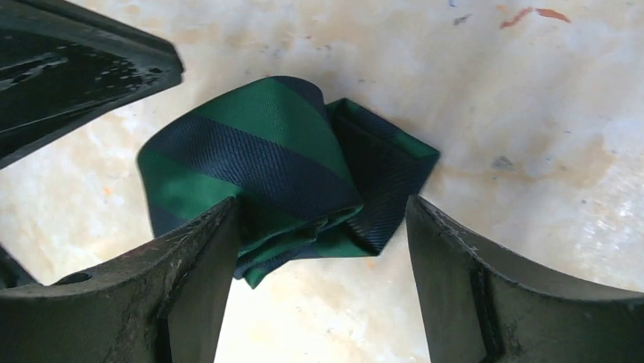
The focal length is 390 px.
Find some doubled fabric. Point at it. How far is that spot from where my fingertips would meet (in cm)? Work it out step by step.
Where the fingertips would meet: pixel (324, 204), depth ≈ 14.9 cm
Doubled fabric: pixel (322, 169), depth ≈ 14.1 cm
Ahead = object depth - fingertip depth = 14.1 - 14.9 = -0.8 cm
Right of the fingertips ≈ -0.1 cm
Down from the fingertips ≈ -1.4 cm
Straight-line distance = √(ahead² + right² + down²) = √((-0.8)² + (-0.1)² + (-1.4)²) = 1.6 cm
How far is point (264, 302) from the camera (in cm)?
21.3
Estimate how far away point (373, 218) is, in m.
0.166
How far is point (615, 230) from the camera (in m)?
0.136
